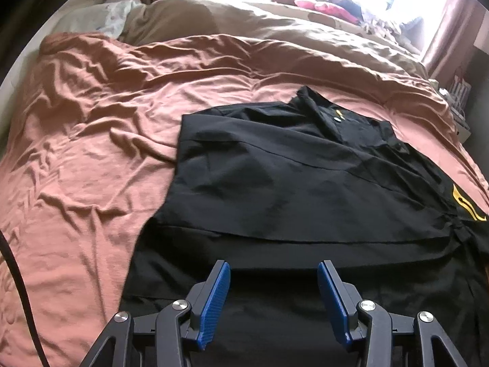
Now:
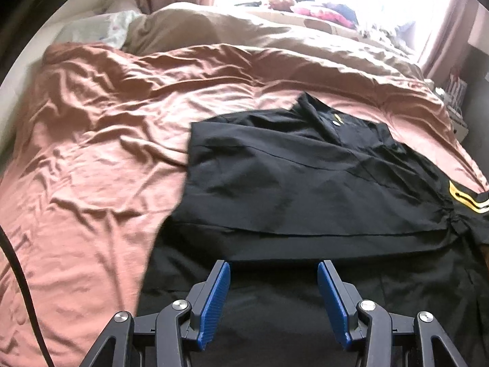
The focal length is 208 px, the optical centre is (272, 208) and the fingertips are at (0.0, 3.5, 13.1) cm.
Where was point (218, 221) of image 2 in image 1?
[205, 224]
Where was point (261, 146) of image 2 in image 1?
[256, 141]
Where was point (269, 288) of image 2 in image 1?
[261, 299]
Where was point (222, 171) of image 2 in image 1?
[212, 168]
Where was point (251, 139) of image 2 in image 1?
[246, 134]
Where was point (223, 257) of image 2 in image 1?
[212, 261]
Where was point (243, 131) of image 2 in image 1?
[237, 125]
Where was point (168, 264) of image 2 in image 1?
[150, 269]
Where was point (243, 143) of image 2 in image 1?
[236, 137]
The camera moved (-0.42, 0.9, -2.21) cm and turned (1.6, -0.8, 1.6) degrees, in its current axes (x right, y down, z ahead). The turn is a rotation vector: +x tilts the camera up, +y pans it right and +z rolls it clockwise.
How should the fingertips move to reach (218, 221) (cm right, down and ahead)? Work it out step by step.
Match in image 1: (205, 224)
Lens distortion: small
Without the rotation = (205, 224) rotated by (-1.6, 0.8, -1.6) degrees = (209, 232)
Shift in y = 232 - 221 = 11 px
Pixels from centre = 232 - 208 = 24 px
Depth = (focal length × move down - pixels from centre × move ahead) / shift = (208 × 0.9 - 24 × (-2.21)) / 11 = (187.2 - (-53.04)) / 11 = 240.24 / 11 = 21.8 cm
Right of the camera = (x - centre x) × depth / focal length = (218 - 272) × 21.8 / 208 = -5.7 cm
Down from the camera = (y - centre y) × depth / focal length = (221 - 208) × 21.8 / 208 = 1.4 cm
From the fingertips = (right, down, depth) - fingertips = (-5.7, 1.4, 21.8) - (0.0, 3.5, 13.1) = (-5.7, -2.1, 8.7) cm
Between the fingers? no
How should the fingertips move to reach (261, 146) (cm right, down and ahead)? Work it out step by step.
Match in image 1: (256, 141)
Lens distortion: small
Without the rotation = (256, 141) rotated by (-1.6, 0.8, -1.6) degrees = (257, 148)
Shift in x = 257 - 261 = -4 px, too small to triangulate
Depth ≈ 29.7 cm
Right of the camera ≈ -1.5 cm
Down from the camera ≈ -9.2 cm
From the fingertips = (right, down, depth) - fingertips = (-1.5, -9.2, 29.7) - (0.0, 3.5, 13.1) = (-1.5, -12.7, 16.6) cm
Between the fingers? no
